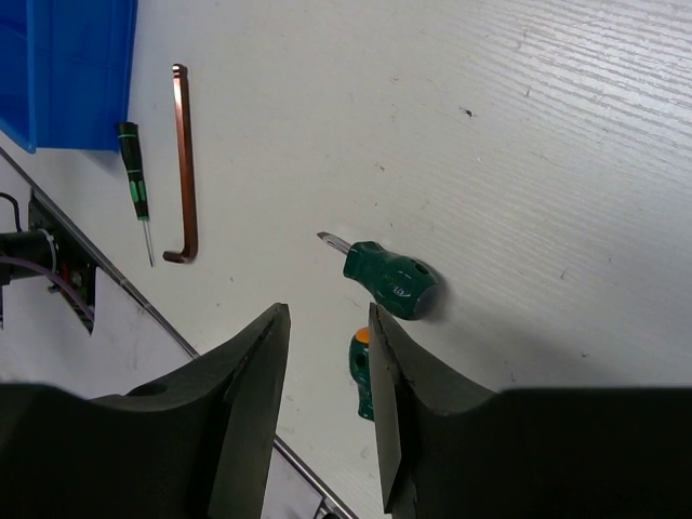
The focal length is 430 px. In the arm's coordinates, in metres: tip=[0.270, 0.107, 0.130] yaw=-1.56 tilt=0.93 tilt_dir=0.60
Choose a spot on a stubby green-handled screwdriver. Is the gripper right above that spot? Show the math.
Stubby green-handled screwdriver: pixel (402, 285)
Spot straight below the gripper: (459, 269)
Error right in the picture ≈ -0.021 m
Error up in the picture ≈ -0.008 m
Picture right, in the arm's axes = (cos(yaw), sin(yaw)) = (cos(-1.56), sin(-1.56)) = (0.011, -1.000)
Picture up, in the arm's axes = (-sin(yaw), cos(yaw)) = (1.000, 0.011)
Move = error right · picture right + error up · picture up = -0.021 · (0.011, -1.000) + (-0.008) · (1.000, 0.011) = (-0.008, 0.021) m
Target = tip + move = (0.270, 0.107) + (-0.008, 0.021) = (0.262, 0.128) m
Distance to move = √((-0.008)² + 0.021²) = 0.022 m
Lined up (within 0.02 m)? 0.022 ≥ 0.02, so no
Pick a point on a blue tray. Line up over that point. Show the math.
Blue tray: pixel (66, 49)
Spot straight below the gripper: (459, 269)
Error right in the picture ≈ -0.346 m
Error up in the picture ≈ 0.169 m
Picture right, in the arm's axes = (cos(yaw), sin(yaw)) = (cos(-1.56), sin(-1.56)) = (0.011, -1.000)
Picture up, in the arm's axes = (-sin(yaw), cos(yaw)) = (1.000, 0.011)
Move = error right · picture right + error up · picture up = -0.346 · (0.011, -1.000) + 0.169 · (1.000, 0.011) = (0.165, 0.348) m
Target = tip + move = (0.270, 0.107) + (0.165, 0.348) = (0.435, 0.455) m
Distance to move = √(0.165² + 0.348²) = 0.385 m
Already lined up (within 0.02 m)? 0.385 ≥ 0.02, so no
